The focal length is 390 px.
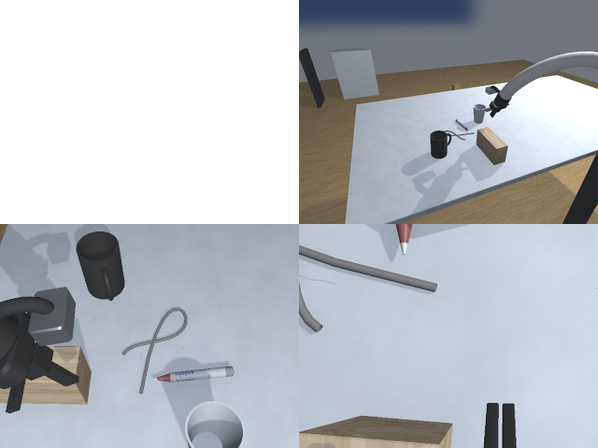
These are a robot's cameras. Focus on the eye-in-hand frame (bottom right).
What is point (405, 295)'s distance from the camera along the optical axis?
26.5cm

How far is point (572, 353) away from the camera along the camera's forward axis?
0.252 m

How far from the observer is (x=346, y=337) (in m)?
0.264

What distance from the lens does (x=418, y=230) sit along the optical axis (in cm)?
27.0

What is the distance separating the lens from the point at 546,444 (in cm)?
24.6

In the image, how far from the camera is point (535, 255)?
0.262 meters

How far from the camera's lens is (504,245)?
264 millimetres

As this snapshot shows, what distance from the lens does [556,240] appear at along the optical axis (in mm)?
262
